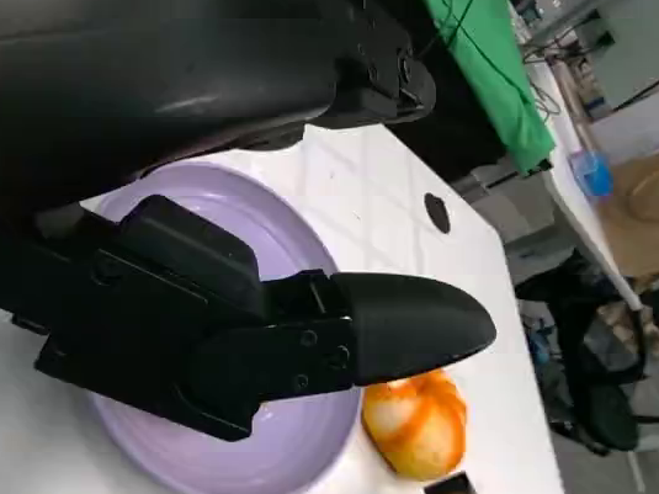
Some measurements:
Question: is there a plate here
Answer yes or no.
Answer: yes

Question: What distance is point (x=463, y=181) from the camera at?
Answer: 979 millimeters

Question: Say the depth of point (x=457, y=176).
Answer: 969 millimeters

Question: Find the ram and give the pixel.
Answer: The camera can't see the ram from here.

